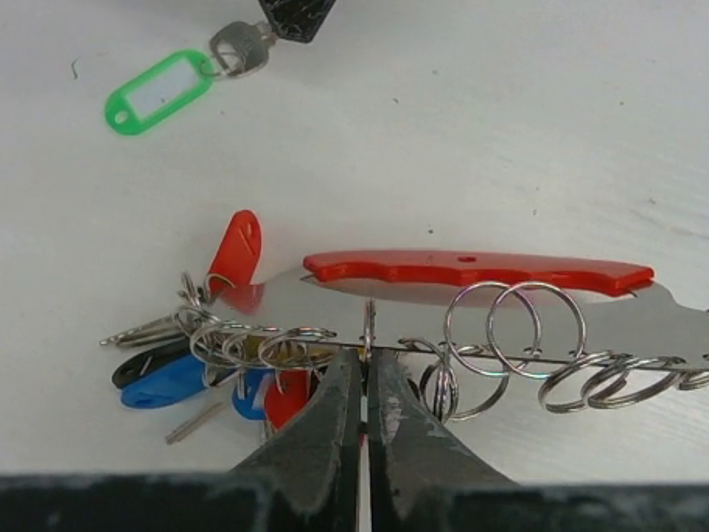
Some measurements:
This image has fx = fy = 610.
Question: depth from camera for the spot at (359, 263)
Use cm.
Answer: 19.7 cm

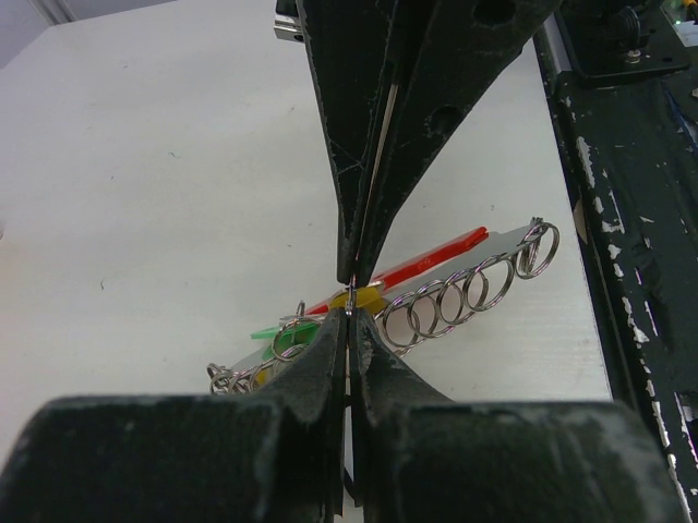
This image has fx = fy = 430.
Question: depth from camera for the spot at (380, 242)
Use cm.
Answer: 14.3 cm

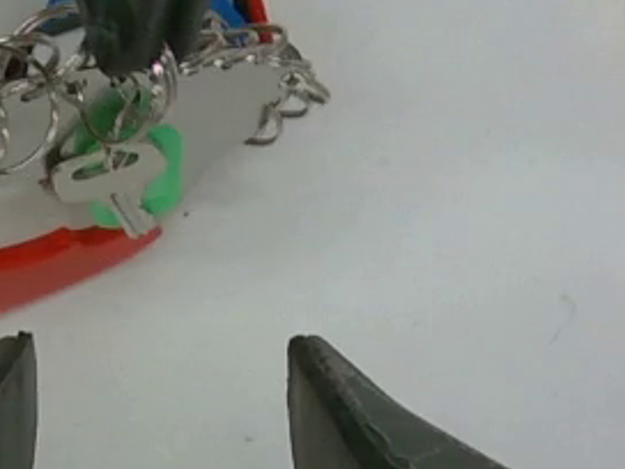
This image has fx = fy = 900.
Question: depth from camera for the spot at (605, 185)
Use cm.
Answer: 35.2 cm

